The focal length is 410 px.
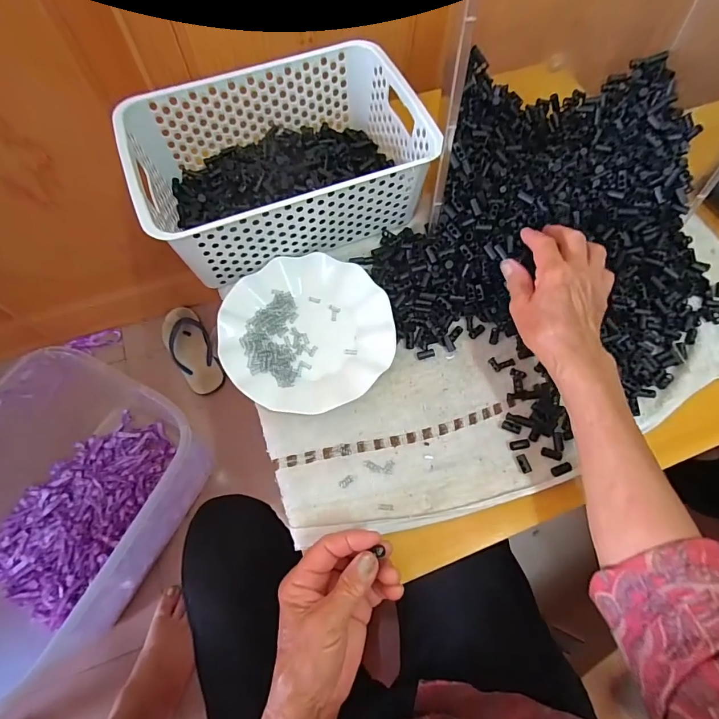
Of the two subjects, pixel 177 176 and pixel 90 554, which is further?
pixel 90 554

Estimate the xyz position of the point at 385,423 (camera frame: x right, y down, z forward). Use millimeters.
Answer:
(28, 66, 422)

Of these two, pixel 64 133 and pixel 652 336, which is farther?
pixel 64 133

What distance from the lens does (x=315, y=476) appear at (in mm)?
398

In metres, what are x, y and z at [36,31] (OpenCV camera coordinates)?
(-0.369, -0.374, 0.463)

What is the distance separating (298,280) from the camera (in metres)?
0.467

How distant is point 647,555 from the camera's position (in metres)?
0.293

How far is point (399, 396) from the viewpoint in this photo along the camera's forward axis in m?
0.432

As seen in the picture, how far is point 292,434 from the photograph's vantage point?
40.9 centimetres

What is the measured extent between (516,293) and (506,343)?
0.071 meters

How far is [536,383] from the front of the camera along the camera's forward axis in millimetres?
435

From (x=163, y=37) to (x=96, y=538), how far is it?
80.8 centimetres

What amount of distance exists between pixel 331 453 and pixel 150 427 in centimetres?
63.7

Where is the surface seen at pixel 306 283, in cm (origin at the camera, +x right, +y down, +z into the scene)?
(-6.1, -8.8, 47.1)

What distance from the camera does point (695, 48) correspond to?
0.853 m

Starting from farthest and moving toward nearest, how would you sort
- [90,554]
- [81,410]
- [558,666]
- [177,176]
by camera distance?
[81,410], [90,554], [177,176], [558,666]

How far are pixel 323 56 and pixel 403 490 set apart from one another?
49.6cm

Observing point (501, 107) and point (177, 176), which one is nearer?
point (501, 107)

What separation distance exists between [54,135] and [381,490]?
2.114ft

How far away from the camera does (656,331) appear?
453 millimetres

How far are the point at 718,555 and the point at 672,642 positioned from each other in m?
0.068

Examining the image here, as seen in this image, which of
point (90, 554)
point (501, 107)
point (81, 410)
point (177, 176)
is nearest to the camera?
point (501, 107)

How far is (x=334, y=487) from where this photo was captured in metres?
0.393
